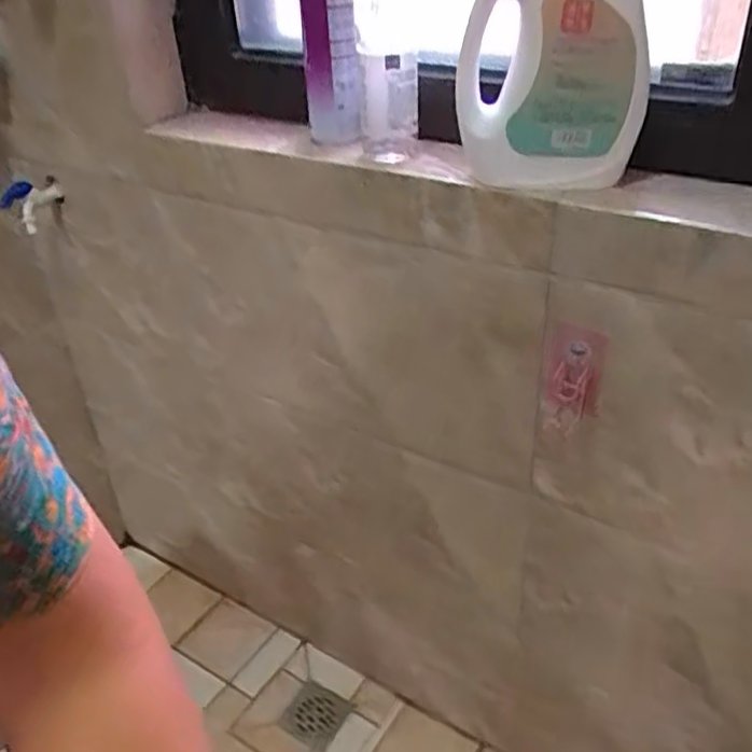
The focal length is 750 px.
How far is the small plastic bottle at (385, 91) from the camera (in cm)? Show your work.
Edge pixels: (389, 54), (391, 140)
Actual span ≈ 9.4 cm
Span in the image = √((391 - 389)² + (140 - 54)²) = 86 px
Distance = focal length × actual span / span in the image = 750 × 9.4 / 86 = 82.0 cm
